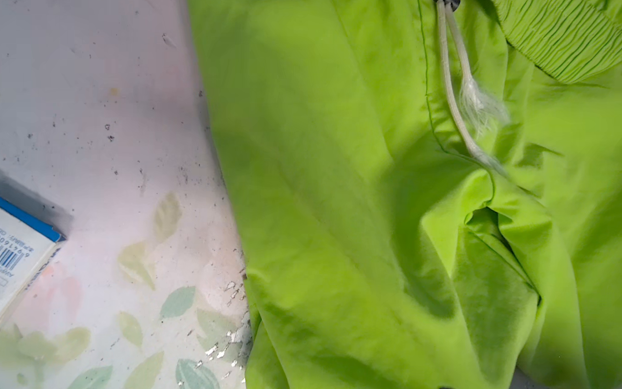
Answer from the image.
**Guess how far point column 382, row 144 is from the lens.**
236 mm

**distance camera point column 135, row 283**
184 mm

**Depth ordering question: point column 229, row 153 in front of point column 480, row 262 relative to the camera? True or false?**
true

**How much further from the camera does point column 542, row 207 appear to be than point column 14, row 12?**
58 mm

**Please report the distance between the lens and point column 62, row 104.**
172 mm

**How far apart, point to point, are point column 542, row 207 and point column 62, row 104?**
311 mm

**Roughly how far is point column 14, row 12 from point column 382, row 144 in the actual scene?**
236 mm

